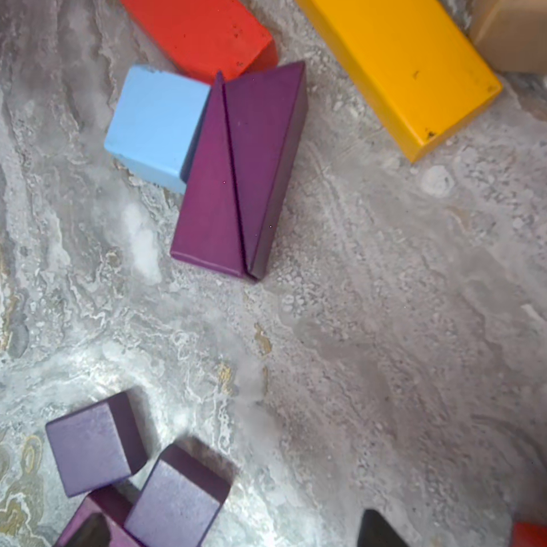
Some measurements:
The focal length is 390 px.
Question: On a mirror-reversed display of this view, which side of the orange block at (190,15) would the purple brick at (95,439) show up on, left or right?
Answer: right

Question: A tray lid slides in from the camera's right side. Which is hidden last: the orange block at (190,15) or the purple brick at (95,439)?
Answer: the purple brick

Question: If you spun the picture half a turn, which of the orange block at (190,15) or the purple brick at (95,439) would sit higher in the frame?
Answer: the purple brick

